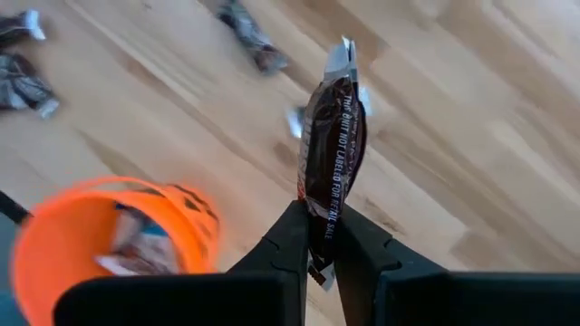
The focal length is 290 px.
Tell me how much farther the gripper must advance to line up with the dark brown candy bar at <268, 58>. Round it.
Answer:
about 21 centimetres
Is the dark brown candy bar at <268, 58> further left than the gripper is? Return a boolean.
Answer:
true
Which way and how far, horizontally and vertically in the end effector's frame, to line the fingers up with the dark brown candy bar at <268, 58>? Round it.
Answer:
4 centimetres left, 5 centimetres up
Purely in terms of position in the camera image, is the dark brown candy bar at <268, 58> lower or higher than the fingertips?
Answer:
higher
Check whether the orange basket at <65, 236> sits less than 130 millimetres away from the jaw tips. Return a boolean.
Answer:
false
